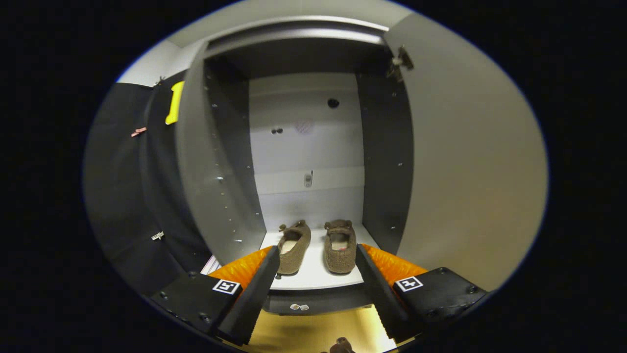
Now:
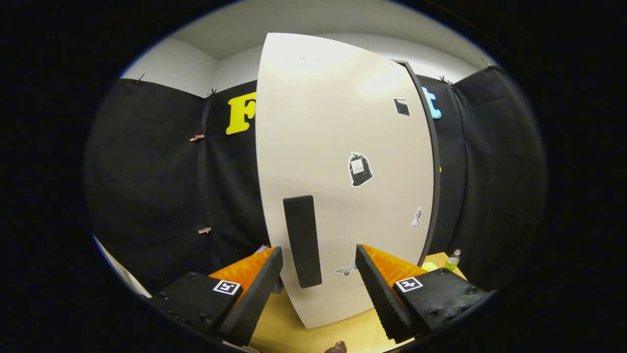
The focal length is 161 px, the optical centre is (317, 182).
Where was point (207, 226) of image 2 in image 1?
[159, 230]
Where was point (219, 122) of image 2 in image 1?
[161, 111]
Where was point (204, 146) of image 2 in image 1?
[145, 140]
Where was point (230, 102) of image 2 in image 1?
[173, 87]
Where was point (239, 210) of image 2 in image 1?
[185, 211]
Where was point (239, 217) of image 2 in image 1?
[186, 219]
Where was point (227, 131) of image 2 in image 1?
[167, 121]
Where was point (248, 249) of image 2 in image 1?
[203, 252]
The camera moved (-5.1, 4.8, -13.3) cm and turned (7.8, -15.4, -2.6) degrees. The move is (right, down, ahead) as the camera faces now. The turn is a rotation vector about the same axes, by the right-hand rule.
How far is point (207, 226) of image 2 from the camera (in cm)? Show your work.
In image 1: (159, 230)
Lens distortion: too large to triangulate
Estimated depth ≈ 89.0 cm
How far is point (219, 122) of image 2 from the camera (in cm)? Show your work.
In image 1: (161, 111)
Lens distortion: too large to triangulate
Estimated depth ≈ 91.2 cm
